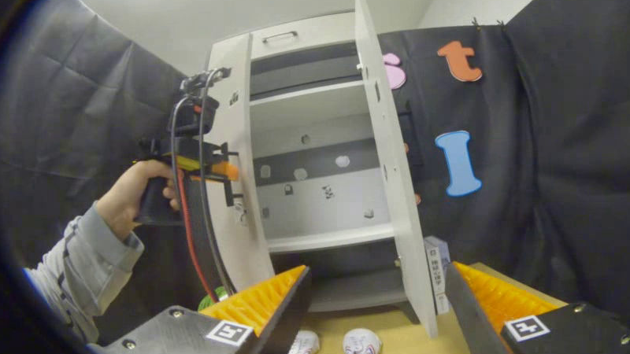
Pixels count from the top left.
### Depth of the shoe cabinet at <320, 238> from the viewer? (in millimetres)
Roughly 620 millimetres.

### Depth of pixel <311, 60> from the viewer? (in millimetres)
Roughly 763 millimetres.

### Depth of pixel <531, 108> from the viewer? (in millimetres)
Roughly 828 millimetres.

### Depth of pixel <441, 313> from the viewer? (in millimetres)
Roughly 533 millimetres.

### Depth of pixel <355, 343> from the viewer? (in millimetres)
Roughly 448 millimetres.

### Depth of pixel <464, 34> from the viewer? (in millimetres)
Roughly 973 millimetres.

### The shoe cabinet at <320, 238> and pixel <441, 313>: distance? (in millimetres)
roughly 408 millimetres

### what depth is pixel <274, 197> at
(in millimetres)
Depth: 937 millimetres.

